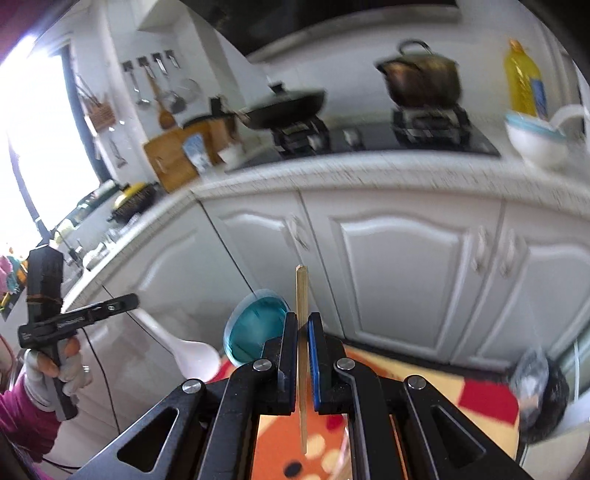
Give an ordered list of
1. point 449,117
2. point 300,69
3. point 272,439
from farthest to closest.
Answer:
point 300,69, point 449,117, point 272,439

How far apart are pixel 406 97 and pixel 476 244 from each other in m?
0.390

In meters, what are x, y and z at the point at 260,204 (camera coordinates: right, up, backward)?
(-0.101, 0.160, -0.610)

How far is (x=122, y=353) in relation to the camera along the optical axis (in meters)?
0.571

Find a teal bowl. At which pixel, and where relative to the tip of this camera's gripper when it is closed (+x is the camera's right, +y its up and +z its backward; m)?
(254,329), offset (-0.074, -0.079, -0.245)

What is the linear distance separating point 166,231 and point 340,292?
0.618 m

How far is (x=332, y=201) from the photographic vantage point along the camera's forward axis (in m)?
0.483

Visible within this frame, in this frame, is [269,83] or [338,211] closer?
[338,211]

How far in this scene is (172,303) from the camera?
28.90 inches

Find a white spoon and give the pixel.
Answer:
(192,353)

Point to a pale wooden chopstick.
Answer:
(302,355)

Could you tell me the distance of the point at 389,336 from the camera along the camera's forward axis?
731 mm

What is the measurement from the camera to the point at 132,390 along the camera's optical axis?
23.32 inches

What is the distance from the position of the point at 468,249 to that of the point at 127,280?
3.038 feet

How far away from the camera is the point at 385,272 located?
544 millimetres

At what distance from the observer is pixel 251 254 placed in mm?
830

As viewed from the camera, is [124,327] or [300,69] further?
[300,69]

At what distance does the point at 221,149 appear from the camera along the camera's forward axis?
0.968 meters

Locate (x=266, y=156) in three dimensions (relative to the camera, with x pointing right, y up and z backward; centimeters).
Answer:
(-10.1, 34.2, -67.6)

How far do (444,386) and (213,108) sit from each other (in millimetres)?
1242
